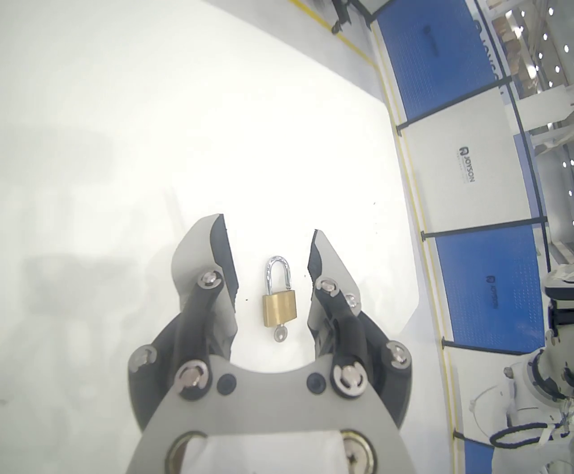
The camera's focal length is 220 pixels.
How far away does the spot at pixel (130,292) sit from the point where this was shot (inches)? 6.3 inches, roughly.
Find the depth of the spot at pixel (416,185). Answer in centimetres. The depth is 266.7 centimetres.
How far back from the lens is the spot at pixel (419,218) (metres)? Its depth is about 2.732 metres.
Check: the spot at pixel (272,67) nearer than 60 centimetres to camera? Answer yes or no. Yes
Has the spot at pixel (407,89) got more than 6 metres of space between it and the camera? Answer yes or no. No
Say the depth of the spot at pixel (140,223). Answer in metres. 0.168 metres or so.
